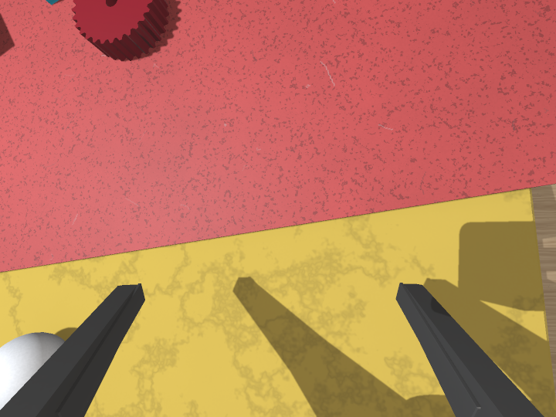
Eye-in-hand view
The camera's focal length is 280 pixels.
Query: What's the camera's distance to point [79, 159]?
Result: Roughly 14.4 centimeters from the viewpoint.
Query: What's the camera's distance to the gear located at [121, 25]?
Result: Roughly 13.1 centimeters from the viewpoint.
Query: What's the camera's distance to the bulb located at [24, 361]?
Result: Roughly 11.2 centimeters from the viewpoint.
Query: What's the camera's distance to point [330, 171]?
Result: Roughly 12.1 centimeters from the viewpoint.
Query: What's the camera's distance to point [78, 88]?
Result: Roughly 14.9 centimeters from the viewpoint.
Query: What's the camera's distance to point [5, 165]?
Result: Roughly 15.2 centimeters from the viewpoint.
